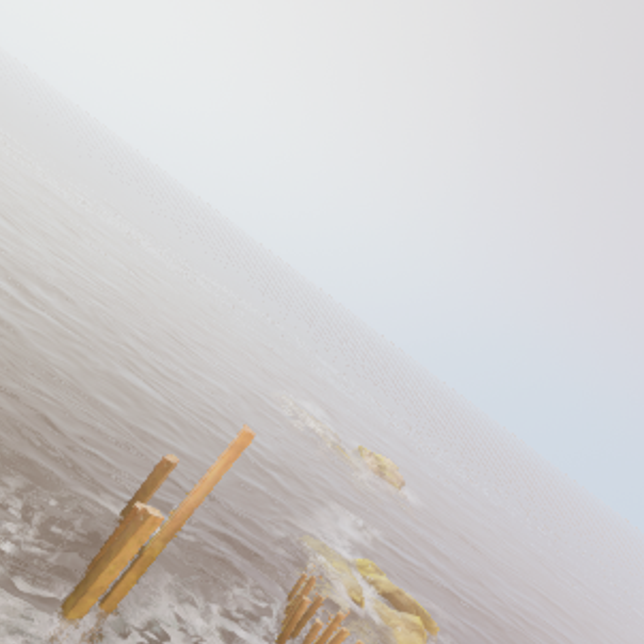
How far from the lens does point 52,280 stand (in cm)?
4428

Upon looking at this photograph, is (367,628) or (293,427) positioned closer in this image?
(367,628)

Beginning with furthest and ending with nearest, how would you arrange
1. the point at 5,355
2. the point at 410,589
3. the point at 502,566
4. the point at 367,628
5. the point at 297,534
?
the point at 502,566, the point at 410,589, the point at 297,534, the point at 5,355, the point at 367,628

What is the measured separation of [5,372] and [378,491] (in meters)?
28.3

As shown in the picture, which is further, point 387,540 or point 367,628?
point 387,540

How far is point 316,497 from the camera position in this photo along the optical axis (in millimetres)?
38448

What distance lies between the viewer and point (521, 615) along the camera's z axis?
4440 cm

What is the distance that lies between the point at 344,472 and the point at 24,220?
30925 mm

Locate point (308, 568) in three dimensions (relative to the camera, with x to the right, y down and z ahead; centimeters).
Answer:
(-36, 973, 2682)

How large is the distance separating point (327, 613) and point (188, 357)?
2822 cm

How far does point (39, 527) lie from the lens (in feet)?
63.4

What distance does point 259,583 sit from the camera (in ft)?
79.9

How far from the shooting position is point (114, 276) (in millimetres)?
58695

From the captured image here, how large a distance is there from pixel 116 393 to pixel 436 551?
24.3 metres

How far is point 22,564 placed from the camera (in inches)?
688

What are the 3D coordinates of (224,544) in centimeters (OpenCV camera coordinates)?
(-335, 823, 2549)

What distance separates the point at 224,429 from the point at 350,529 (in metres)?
8.93

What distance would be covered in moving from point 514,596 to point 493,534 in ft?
62.9

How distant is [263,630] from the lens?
70.8 feet

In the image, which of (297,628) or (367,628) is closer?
(297,628)

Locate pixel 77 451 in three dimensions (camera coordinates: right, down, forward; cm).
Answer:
(-825, 457, 2500)

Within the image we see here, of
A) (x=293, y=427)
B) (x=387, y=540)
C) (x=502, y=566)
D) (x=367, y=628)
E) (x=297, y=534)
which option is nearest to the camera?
(x=367, y=628)

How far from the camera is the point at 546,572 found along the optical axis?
67475 millimetres
